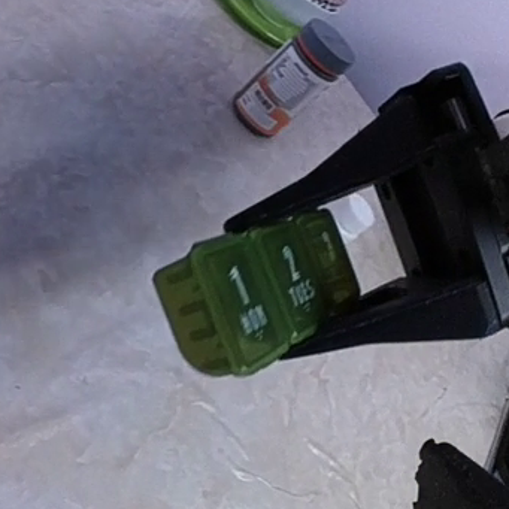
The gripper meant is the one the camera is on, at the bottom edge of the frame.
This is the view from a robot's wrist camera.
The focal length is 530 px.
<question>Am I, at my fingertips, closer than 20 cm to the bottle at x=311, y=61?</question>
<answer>No.</answer>
